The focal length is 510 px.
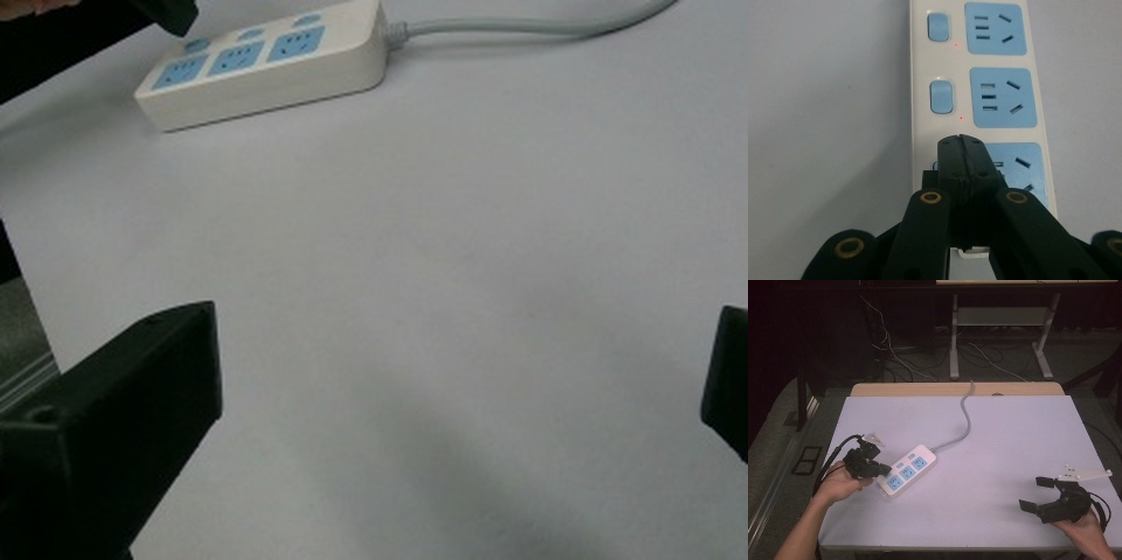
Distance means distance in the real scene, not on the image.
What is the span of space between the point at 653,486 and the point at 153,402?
0.434 ft

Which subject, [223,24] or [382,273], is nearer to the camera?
[382,273]

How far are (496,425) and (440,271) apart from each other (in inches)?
2.73

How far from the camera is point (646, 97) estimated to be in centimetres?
23.0

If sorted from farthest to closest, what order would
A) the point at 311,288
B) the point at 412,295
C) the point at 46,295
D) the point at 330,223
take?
1. the point at 46,295
2. the point at 330,223
3. the point at 311,288
4. the point at 412,295

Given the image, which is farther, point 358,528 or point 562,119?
point 562,119

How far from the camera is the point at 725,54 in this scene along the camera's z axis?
0.751 ft

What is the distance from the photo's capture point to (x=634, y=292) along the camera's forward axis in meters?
0.173

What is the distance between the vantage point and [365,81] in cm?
30.5

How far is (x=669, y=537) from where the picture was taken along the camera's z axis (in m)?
0.129

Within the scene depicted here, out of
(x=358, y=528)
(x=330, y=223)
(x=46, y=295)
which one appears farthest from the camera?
(x=46, y=295)

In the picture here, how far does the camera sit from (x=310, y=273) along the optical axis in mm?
232

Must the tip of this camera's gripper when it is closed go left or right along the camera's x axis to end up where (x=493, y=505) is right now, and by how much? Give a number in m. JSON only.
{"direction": "right", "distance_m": 0.019}

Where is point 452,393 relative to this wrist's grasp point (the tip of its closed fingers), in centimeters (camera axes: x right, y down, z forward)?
(1.1, 3.3, 6.3)

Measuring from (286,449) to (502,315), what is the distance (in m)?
0.091

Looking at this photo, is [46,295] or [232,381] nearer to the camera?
[232,381]

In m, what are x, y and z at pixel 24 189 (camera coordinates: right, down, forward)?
(-0.252, -0.065, 0.384)

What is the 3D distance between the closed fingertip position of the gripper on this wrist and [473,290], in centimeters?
8.8

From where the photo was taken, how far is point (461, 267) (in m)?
0.206

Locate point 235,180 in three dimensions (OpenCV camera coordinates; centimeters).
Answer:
(-7.9, -5.7, 29.7)

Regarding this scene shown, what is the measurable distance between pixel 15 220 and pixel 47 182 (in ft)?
0.118

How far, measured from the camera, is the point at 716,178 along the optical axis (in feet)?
0.623

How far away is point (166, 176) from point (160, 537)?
0.220 metres

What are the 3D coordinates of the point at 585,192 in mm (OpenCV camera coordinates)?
(89, -37, 208)

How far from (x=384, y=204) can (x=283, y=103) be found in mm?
127

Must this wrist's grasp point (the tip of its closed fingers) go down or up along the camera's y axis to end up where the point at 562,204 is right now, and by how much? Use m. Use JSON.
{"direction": "up", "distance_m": 0.038}

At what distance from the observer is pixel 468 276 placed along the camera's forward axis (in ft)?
0.662
